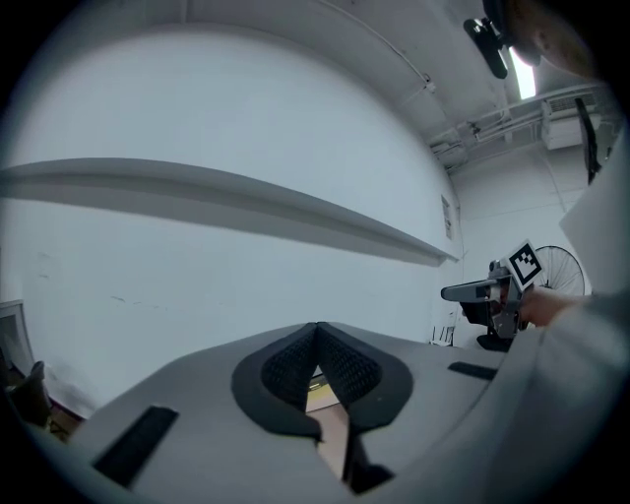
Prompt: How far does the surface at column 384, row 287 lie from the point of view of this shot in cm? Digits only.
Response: 97.0

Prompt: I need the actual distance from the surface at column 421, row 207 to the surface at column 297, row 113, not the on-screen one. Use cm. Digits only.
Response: 113.5

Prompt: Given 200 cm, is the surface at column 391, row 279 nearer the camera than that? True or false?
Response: true

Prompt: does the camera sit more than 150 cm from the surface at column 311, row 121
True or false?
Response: false

